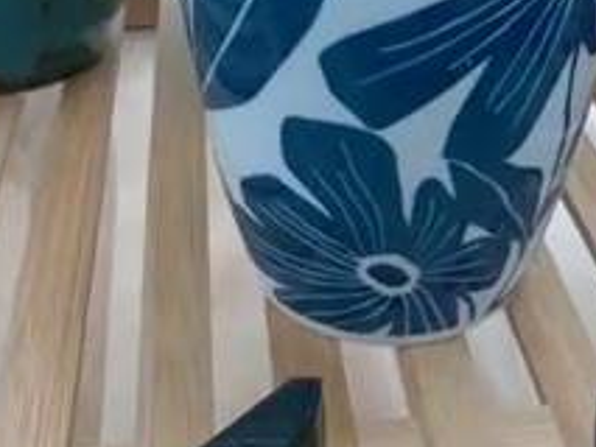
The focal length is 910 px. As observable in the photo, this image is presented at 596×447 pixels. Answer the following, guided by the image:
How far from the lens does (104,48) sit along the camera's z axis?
12.17 inches

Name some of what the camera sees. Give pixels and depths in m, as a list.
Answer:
- flowered mug (409, 37): 0.141 m

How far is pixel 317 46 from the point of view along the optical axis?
14.5 centimetres

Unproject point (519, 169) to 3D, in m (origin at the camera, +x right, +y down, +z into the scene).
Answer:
(0.041, -0.010, 0.164)

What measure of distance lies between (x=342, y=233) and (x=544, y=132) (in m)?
0.04

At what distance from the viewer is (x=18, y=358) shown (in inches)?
7.79

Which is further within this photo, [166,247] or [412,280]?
[166,247]

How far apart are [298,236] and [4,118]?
138 mm

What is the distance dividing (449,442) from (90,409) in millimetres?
73

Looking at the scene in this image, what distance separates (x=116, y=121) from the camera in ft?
0.94

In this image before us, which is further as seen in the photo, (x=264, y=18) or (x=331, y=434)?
(x=331, y=434)

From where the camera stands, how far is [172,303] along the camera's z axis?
0.697 ft

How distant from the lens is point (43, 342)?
0.20 meters

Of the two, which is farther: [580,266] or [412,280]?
[580,266]

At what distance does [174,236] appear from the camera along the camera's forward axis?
0.23m

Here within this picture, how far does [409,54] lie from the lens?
143 mm

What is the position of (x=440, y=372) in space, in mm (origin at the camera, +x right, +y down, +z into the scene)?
(31, 32, 191)

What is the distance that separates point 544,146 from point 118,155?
14.4cm
